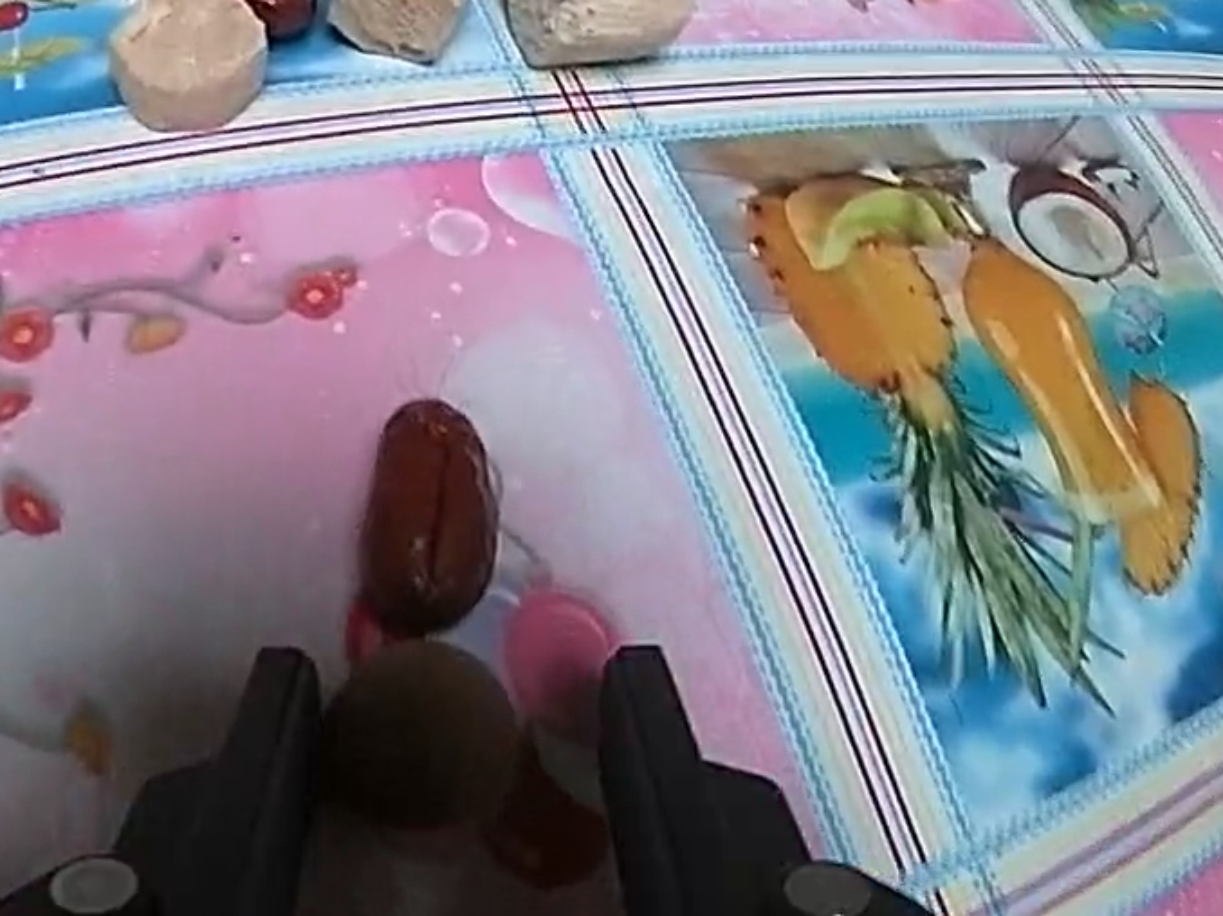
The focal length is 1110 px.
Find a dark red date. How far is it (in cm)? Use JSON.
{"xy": [428, 507], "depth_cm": 13.5}
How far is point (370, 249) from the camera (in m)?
0.165
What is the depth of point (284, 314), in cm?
15.7
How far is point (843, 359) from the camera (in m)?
0.167
